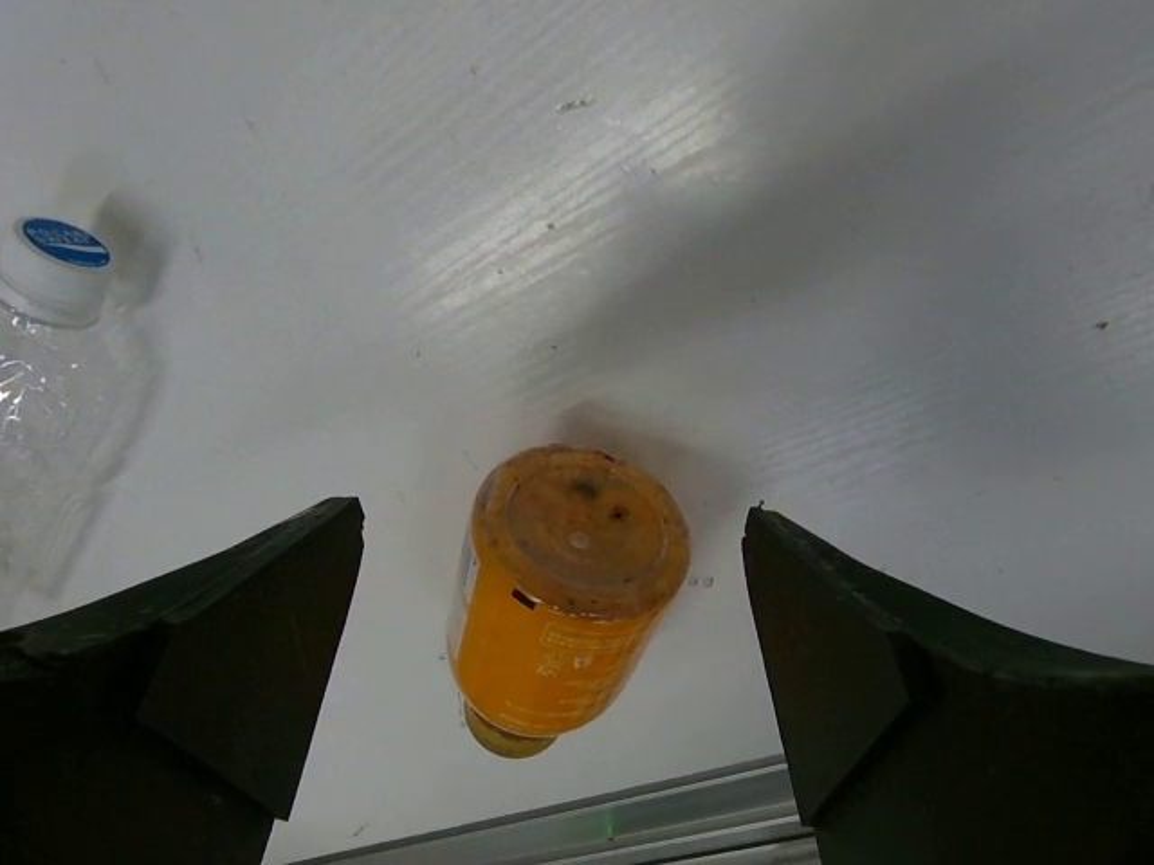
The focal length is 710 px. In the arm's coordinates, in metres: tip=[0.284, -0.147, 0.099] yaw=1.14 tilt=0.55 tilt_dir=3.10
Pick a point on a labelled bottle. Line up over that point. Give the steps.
Labelled bottle: at (574, 559)
Going straight down, the gripper lands at: (621, 391)
Error right in the picture ≈ -0.002 m
Error up in the picture ≈ -0.029 m
Picture right, in the arm's axes = (cos(yaw), sin(yaw)) = (cos(1.14), sin(1.14)) = (0.418, 0.909)
Picture up, in the arm's axes = (-sin(yaw), cos(yaw)) = (-0.909, 0.418)
Move = error right * picture right + error up * picture up = -0.002 * (0.418, 0.909) + (-0.029) * (-0.909, 0.418) = (0.026, -0.014) m
Target = tip + move = (0.284, -0.147) + (0.026, -0.014) = (0.310, -0.161) m
Length of the move = sqrt(0.026^2 + (-0.014)^2) = 0.030 m
Already lined up (within 0.02 m)? 0.030 >= 0.02, so no
